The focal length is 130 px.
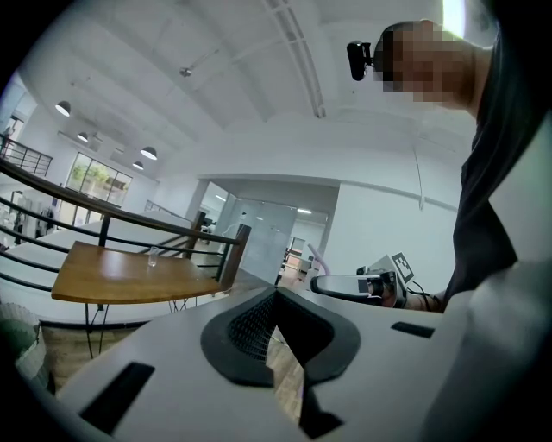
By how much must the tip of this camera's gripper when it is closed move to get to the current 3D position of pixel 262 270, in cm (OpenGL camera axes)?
(-42.2, -147.1, -384.1)

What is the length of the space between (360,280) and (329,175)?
172.9 cm

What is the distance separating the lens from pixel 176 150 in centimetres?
443.3

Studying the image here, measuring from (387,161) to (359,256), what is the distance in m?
1.32

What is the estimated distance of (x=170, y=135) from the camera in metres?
3.56

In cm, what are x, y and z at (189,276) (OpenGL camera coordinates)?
(-67.3, -42.5, -86.7)

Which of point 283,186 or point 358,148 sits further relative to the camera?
point 283,186

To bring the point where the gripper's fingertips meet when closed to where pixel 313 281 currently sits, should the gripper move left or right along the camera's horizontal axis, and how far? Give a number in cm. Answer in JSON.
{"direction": "right", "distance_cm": 4.7}

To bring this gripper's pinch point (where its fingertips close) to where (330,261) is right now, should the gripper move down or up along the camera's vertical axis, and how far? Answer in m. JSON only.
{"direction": "down", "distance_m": 0.404}

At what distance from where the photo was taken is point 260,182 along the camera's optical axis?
4253 millimetres

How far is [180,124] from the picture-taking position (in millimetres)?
3107

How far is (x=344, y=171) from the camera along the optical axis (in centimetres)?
155.5

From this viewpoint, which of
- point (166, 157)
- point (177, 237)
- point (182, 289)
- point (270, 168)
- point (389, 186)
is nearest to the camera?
point (182, 289)

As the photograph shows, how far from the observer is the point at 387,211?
1.27 metres

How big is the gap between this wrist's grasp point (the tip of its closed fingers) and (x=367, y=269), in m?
0.21

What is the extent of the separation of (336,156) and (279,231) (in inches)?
108.55

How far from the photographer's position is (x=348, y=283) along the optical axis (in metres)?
0.17

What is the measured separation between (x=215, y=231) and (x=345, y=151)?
15.015 feet

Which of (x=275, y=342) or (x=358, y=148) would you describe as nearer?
(x=275, y=342)

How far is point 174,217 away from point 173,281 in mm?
2324

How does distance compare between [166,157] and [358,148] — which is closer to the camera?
[358,148]

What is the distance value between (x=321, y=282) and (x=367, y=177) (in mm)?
1783

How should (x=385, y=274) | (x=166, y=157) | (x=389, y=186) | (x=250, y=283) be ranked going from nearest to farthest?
(x=385, y=274)
(x=389, y=186)
(x=250, y=283)
(x=166, y=157)

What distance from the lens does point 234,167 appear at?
8.049 feet

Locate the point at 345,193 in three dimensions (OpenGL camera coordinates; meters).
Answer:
(0.893, 0.365, -1.543)

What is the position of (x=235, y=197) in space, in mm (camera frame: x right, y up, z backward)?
(-1596, 998, -5052)

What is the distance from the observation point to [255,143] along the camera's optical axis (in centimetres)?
238.9
